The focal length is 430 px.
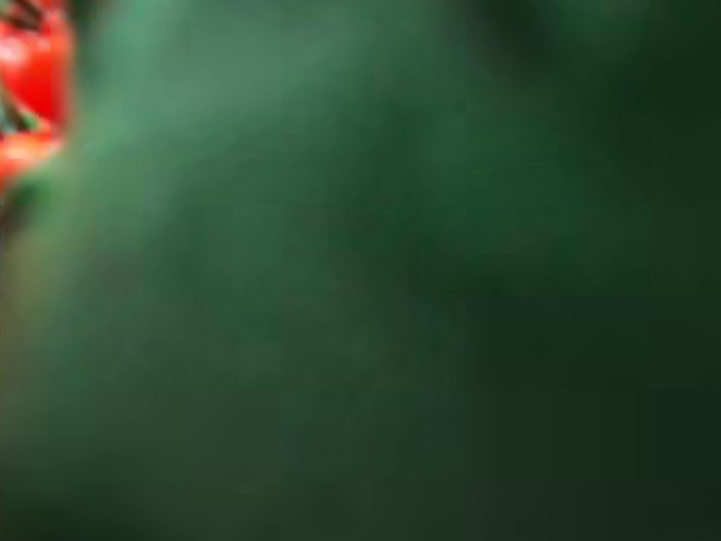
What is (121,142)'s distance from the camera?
0.219 feet

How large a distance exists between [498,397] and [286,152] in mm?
42

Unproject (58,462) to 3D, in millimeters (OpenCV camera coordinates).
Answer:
(-43, 27, 63)

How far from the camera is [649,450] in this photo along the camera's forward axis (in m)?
0.048

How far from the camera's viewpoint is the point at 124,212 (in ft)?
0.215

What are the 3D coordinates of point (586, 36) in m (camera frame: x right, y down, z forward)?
(0.028, -0.029, 0.054)

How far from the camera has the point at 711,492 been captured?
0.046m

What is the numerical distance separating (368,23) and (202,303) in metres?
0.044

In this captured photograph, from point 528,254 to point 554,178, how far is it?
0.010 meters

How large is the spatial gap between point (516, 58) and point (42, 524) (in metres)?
0.092

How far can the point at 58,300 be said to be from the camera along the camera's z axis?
0.067m

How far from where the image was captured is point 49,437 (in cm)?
6.4

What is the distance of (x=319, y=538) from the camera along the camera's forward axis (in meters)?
0.055

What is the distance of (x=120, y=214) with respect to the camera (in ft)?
0.216

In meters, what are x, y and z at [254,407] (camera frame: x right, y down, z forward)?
(-0.014, 0.018, 0.059)

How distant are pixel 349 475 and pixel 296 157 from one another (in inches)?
1.66

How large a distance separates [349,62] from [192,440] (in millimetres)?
55

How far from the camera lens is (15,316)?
69 millimetres
